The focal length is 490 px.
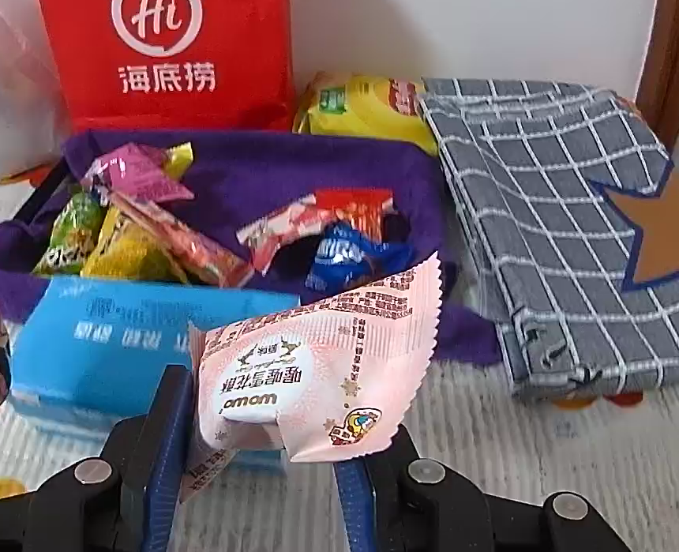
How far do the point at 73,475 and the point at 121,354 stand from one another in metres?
0.165

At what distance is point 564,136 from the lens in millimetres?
438

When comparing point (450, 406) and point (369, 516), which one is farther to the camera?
point (450, 406)

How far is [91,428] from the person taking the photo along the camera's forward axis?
0.737 feet

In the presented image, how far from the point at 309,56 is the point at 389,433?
19.92 inches

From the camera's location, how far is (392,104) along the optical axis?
0.465 m

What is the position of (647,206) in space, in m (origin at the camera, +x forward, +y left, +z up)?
(0.388, -0.293, 0.060)

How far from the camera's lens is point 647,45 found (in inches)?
19.27

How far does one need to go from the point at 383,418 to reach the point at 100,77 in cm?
44.1

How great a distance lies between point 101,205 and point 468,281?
0.920 ft

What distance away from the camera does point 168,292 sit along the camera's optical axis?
255 mm

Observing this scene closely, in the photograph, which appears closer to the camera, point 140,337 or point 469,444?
point 140,337

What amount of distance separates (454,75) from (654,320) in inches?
14.02

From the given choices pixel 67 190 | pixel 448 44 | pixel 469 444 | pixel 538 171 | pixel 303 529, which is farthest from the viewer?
pixel 448 44

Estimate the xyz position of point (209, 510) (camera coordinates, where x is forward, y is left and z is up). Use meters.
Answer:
(0.229, 0.064, -0.125)

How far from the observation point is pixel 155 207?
0.323 m

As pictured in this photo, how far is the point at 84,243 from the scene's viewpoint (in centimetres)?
31.4

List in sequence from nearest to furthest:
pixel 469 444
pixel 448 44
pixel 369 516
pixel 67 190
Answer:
1. pixel 369 516
2. pixel 469 444
3. pixel 67 190
4. pixel 448 44

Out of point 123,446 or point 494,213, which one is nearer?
point 123,446

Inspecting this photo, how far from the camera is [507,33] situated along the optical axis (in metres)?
0.493

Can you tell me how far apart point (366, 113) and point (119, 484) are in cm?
43.1

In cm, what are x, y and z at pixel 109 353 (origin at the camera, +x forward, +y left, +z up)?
(22.3, 11.4, -4.0)

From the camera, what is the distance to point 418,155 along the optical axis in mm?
416
